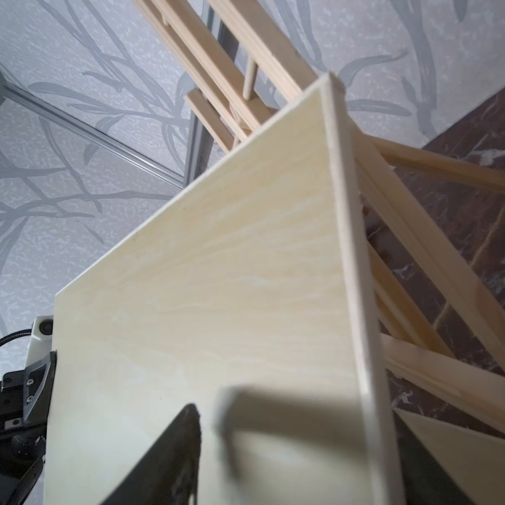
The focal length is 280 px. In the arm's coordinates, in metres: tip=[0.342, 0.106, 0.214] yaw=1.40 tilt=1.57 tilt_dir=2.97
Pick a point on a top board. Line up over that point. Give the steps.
Top board: at (227, 302)
Spot straight below the gripper: (285, 416)
Error right in the image ≈ 0.016 m (as if seen from straight overhead; perspective puts the point's pixel left of the landing spot)
Error up in the image ≈ 0.019 m
Image right, in the arm's axes = (cos(yaw), sin(yaw)) = (cos(1.40), sin(1.40)) = (0.170, 0.985)
Image up, in the arm's axes = (-sin(yaw), cos(yaw)) = (-0.985, 0.170)
Move = error right × image right + error up × image up = 0.016 × (0.170, 0.985) + 0.019 × (-0.985, 0.170) = (-0.016, 0.019) m
Goal = tip + move = (0.342, 0.106) + (-0.016, 0.019) = (0.326, 0.125) m
Length of the move = √((-0.016)² + 0.019²) = 0.025 m
Already lined up (within 0.02 m)? 0.025 ≥ 0.02, so no
